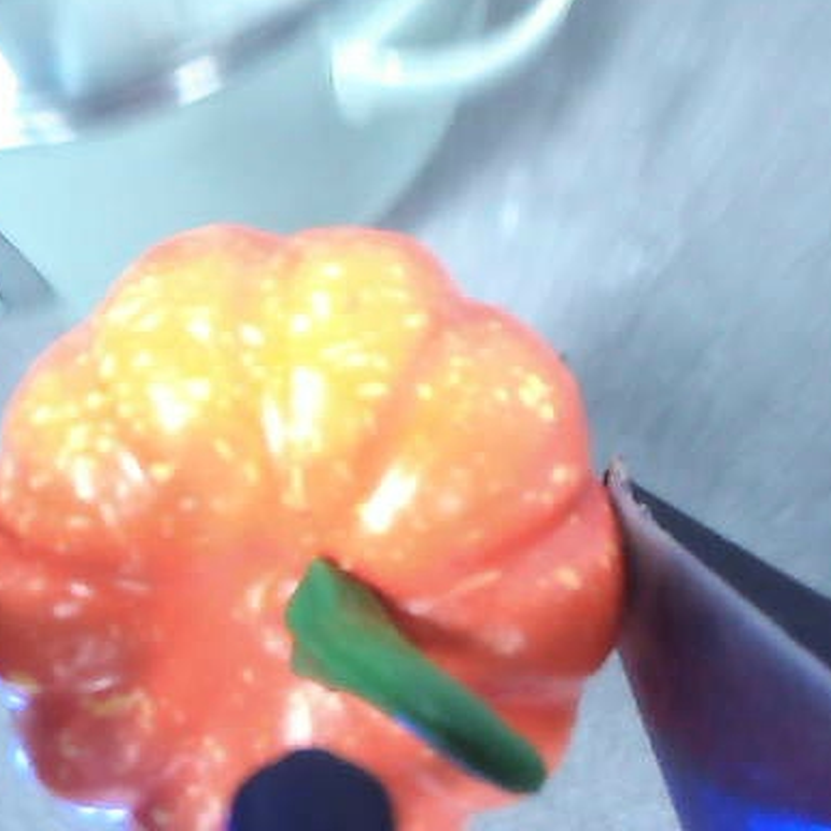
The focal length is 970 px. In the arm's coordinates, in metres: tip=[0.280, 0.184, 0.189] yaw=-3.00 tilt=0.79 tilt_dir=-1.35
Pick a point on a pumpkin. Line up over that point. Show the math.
Pumpkin: at (289, 519)
Going straight down, the gripper lands at: (294, 498)
Gap right in the picture ≈ 0.002 m
Gap up in the picture ≈ -0.009 m
Picture right, in the arm's axes = (cos(yaw), sin(yaw)) = (cos(-3.00), sin(-3.00)) = (-0.990, -0.141)
Picture up, in the arm's axes = (-sin(yaw), cos(yaw)) = (0.141, -0.990)
Move = gap right · picture right + gap up · picture up = 0.002 · (-0.990, -0.141) + (-0.009) · (0.141, -0.990) = (-0.003, 0.009) m
Target = tip + move = (0.280, 0.184) + (-0.003, 0.009) = (0.277, 0.193) m
Distance to move = √((-0.003)² + 0.009²) = 0.009 m
Already lined up (within 0.02 m)? 0.009 < 0.02, so yes
